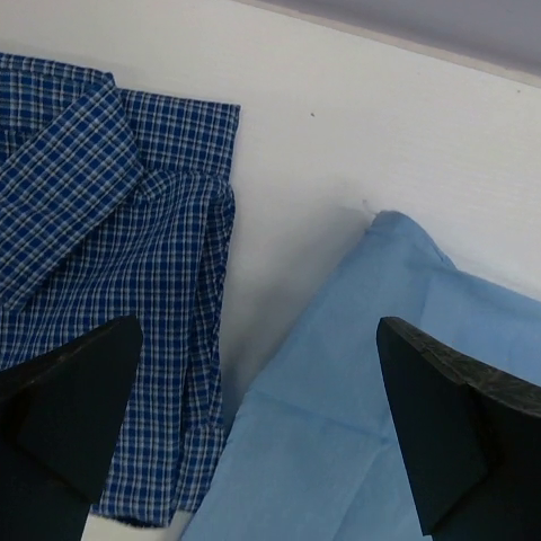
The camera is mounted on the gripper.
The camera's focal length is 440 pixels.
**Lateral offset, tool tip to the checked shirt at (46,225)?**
Left by 9.9 cm.

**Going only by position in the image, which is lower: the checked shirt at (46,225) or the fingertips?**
The fingertips.

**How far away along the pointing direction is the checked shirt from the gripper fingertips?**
Around 6.5 cm.

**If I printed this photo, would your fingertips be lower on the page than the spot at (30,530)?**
No.

